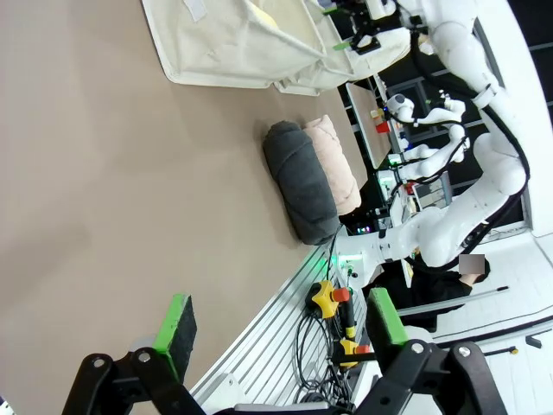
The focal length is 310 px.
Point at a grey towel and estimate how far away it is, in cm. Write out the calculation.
Location: (300, 179)
Endpoints: (280, 191), (324, 173)
Size in pixels = sqrt((324 - 280)**2 + (191 - 173)**2) = 48 px
True size ~ 7.8 cm
Depth = focal length * true size / size in pixels = 310 * 7.8 / 48 = 50.4 cm
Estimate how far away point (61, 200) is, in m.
0.210
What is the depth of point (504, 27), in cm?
271.6
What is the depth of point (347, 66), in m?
0.785
